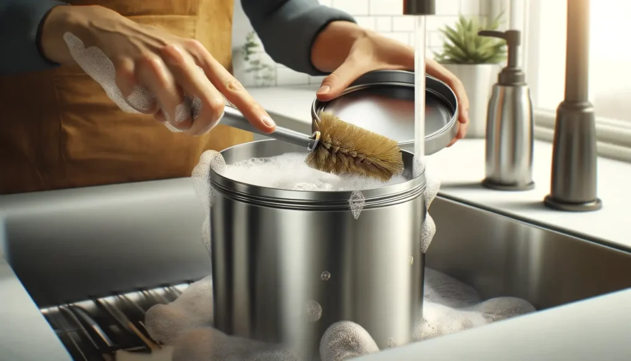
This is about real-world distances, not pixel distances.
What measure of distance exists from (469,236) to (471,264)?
38 millimetres

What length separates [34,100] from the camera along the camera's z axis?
91 cm

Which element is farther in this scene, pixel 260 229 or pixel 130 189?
pixel 130 189

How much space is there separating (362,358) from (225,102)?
13.8 inches

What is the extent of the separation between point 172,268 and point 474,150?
603 mm

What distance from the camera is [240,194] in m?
0.53

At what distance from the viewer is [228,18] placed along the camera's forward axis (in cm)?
108

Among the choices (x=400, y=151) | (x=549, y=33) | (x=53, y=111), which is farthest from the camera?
(x=549, y=33)

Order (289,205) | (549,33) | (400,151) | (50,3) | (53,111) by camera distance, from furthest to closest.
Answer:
1. (549,33)
2. (53,111)
3. (50,3)
4. (400,151)
5. (289,205)

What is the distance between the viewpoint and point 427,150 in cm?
69

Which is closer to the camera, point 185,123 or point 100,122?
point 185,123

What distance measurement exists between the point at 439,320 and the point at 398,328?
0.16 meters

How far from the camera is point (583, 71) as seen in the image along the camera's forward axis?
0.72 m

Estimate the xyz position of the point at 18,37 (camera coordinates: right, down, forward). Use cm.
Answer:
(-34, -16, 74)

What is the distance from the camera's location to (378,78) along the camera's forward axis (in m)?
0.82

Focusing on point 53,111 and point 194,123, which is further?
point 53,111

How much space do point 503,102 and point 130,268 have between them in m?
0.54

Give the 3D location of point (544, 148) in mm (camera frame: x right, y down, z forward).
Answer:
(431, -60, 1230)

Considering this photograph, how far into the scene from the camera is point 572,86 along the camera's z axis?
0.74 metres

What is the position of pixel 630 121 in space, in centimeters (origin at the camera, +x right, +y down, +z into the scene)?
(61, -11, 127)

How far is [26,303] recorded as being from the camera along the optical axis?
0.48 meters

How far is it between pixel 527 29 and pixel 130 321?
4.03 feet

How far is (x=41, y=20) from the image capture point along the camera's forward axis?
0.75m
